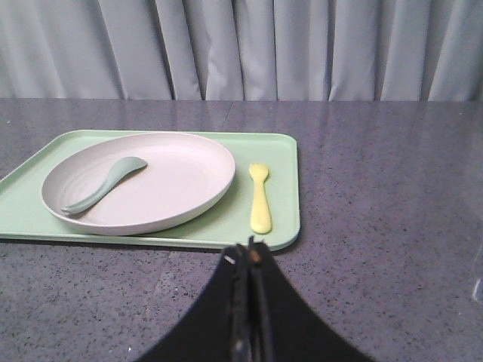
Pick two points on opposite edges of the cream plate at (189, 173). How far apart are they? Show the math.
Actual size ≈ 21.6 cm
Edges: (41, 196), (234, 172)
Size in the image = √((234 − 41)² + (196 − 172)²) = 194 px
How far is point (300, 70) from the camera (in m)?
0.751
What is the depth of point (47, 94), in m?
0.831
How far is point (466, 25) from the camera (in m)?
0.653
